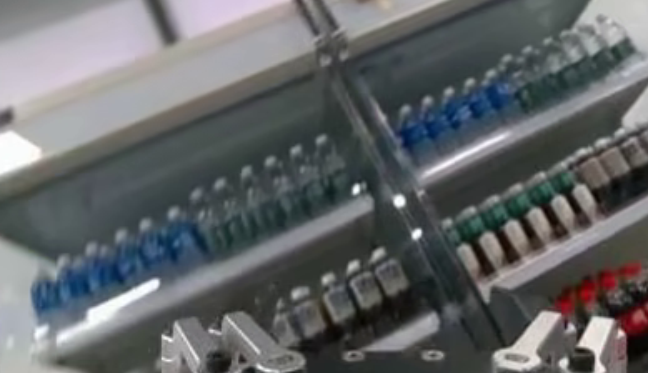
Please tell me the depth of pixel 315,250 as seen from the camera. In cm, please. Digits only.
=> 149.4
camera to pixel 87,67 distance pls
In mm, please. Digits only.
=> 2450
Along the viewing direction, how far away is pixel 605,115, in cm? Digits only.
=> 172.5
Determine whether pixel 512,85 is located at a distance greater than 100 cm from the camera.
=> Yes.
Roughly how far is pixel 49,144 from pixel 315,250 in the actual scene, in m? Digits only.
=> 0.730
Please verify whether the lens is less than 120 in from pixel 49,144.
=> Yes.
